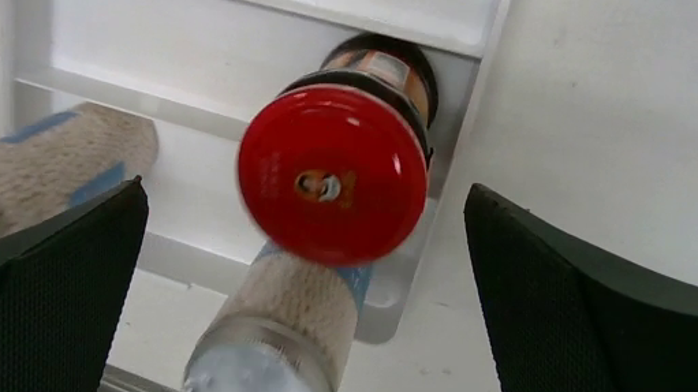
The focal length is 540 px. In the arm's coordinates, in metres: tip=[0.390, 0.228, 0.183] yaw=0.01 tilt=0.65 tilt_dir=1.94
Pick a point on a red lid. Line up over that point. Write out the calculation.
Red lid: pixel (331, 159)
Where the gripper would land: (330, 159)
Offset right in the image ~ 0.000 m
Offset up in the image ~ 0.000 m
Image right, in the arm's axes = (cos(yaw), sin(yaw)) = (cos(0.01), sin(0.01)) = (1.000, 0.010)
Image up, in the arm's axes = (-sin(yaw), cos(yaw)) = (-0.010, 1.000)
Move = offset right * image right + offset up * image up = 0.000 * (1.000, 0.010) + 0.000 * (-0.010, 1.000) = (0.000, 0.000) m
New position = tip + move = (0.390, 0.228) + (0.000, 0.000) = (0.390, 0.228) m
Length of the move = sqrt(0.000**2 + 0.000**2) = 0.000 m
Already lined up (within 0.02 m)? 0.000 < 0.02, so yes
